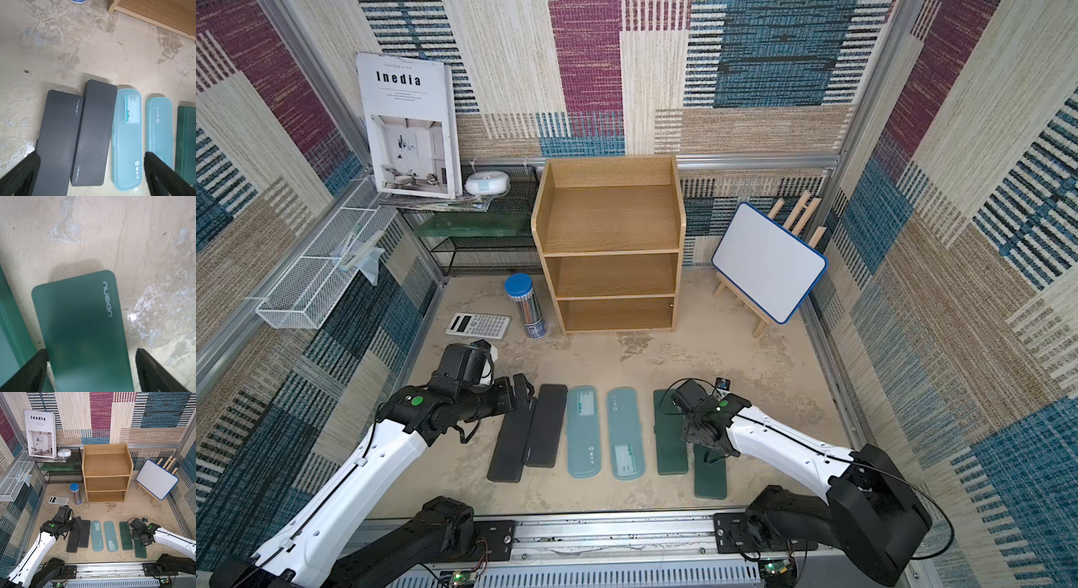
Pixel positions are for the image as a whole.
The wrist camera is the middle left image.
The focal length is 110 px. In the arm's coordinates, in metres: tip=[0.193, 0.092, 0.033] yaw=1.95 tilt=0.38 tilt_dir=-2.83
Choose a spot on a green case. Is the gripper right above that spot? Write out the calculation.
Green case: at (78, 306)
Spot straight below the gripper: (92, 356)
Gap right in the picture: about -0.013 m
Gap up in the picture: about 0.041 m
Picture right, in the arm's axes = (cos(yaw), sin(yaw)) = (cos(1.95), sin(1.95)) = (-0.370, 0.929)
Picture up, in the arm's axes = (-sin(yaw), cos(yaw)) = (-0.929, -0.370)
Move = gap right * picture right + gap up * picture up = -0.013 * (-0.370, 0.929) + 0.041 * (-0.929, -0.370) = (-0.033, -0.027) m
New position = tip + move = (0.193, 0.092) + (-0.033, -0.027) = (0.160, 0.065) m
Length of the move = sqrt((-0.033)^2 + (-0.027)^2) = 0.043 m
Lined up (within 0.02 m)? 0.043 >= 0.02, so no
